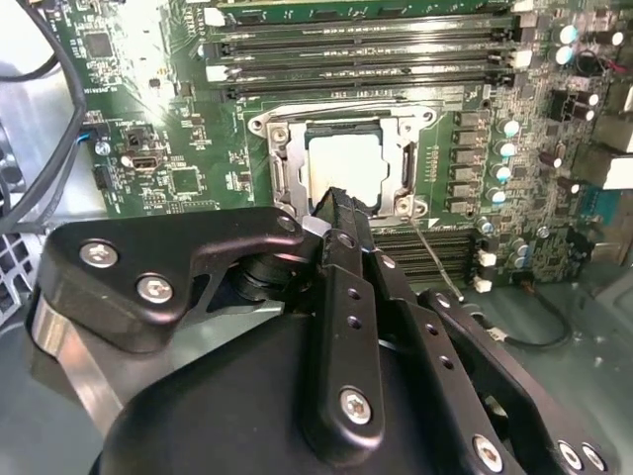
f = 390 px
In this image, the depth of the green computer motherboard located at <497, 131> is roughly 0.22 m.
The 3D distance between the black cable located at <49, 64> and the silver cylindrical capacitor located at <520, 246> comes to 0.29 m.
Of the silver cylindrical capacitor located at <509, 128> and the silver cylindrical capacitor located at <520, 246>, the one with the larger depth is the silver cylindrical capacitor located at <520, 246>.
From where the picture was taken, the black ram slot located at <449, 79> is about 0.21 m away.
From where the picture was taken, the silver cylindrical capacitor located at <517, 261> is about 0.25 m away.
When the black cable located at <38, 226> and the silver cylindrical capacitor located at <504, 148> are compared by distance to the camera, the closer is the black cable.
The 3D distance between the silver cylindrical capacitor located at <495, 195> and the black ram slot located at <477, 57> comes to 0.08 m.
